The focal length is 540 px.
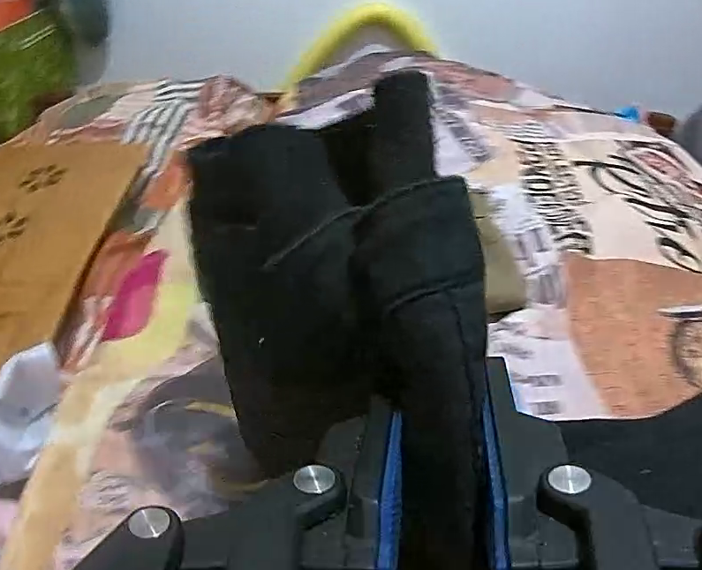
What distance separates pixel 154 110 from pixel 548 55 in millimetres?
1235

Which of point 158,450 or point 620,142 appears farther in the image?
point 620,142

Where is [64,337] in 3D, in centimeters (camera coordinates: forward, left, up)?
(57.3, 33.9, -6.6)

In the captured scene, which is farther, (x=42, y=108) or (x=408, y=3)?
(x=408, y=3)

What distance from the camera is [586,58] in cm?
154.6

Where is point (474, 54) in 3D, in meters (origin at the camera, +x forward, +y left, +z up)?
(1.569, -0.376, 0.729)

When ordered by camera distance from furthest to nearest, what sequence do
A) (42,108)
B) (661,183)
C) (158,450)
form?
(42,108) → (661,183) → (158,450)

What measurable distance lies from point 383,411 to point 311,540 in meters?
0.033

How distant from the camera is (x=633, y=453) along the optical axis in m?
0.289

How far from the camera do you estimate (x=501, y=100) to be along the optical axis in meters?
0.832

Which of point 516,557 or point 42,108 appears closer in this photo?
point 516,557

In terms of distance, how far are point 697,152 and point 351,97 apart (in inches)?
54.35

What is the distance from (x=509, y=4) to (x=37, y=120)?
1.358 meters

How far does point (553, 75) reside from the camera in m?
1.595

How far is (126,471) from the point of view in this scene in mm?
320

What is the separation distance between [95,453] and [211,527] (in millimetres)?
301

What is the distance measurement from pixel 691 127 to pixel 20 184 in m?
1.967

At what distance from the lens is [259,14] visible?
4.933 feet

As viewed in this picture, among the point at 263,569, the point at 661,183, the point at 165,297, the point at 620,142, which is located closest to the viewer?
the point at 263,569

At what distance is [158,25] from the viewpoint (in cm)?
151.6

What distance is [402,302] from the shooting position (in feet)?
0.313

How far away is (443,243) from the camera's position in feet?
0.318

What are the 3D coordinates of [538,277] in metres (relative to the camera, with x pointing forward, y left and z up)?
(0.498, -0.179, 0.006)
